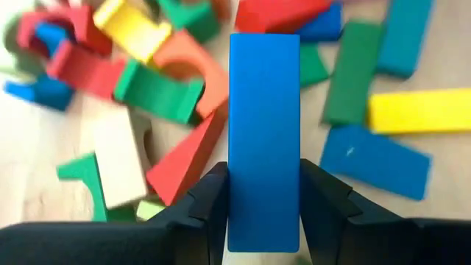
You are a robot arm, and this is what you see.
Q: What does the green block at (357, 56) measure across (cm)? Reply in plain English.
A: 2.5 cm or so.
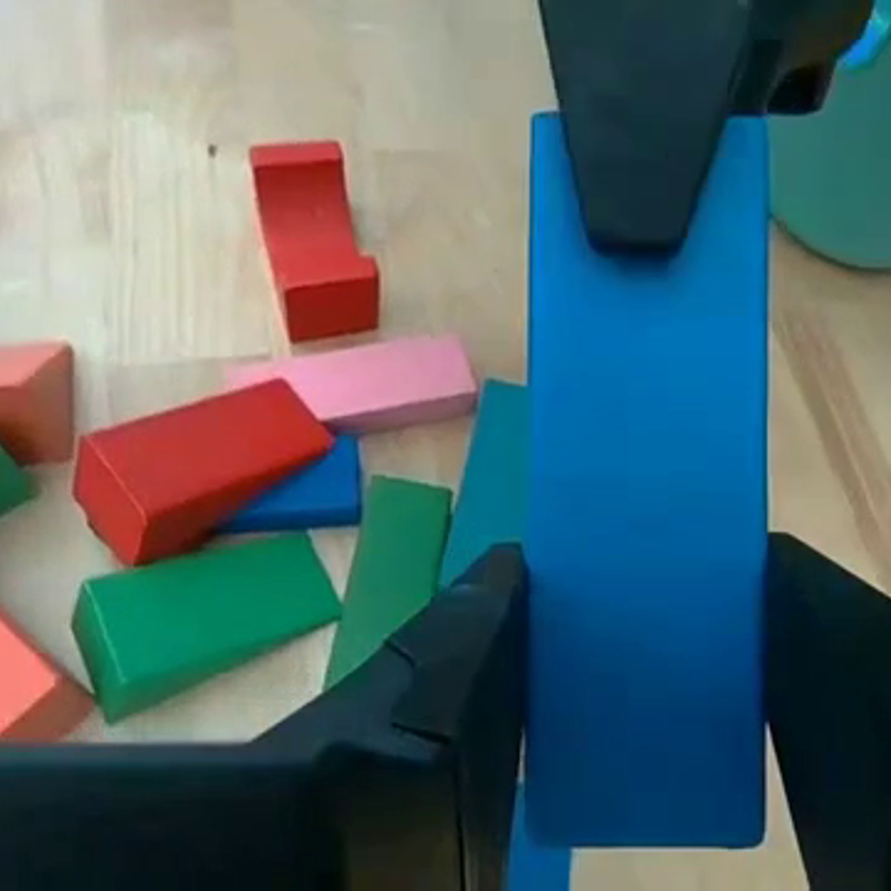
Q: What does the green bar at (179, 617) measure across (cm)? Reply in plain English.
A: 3.1 cm or so.
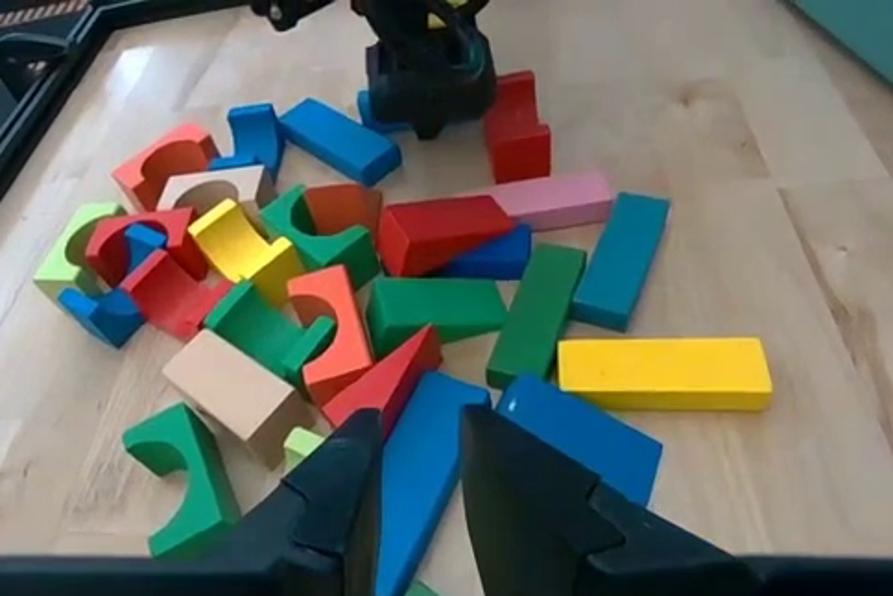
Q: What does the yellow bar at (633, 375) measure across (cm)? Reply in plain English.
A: 2.7 cm or so.
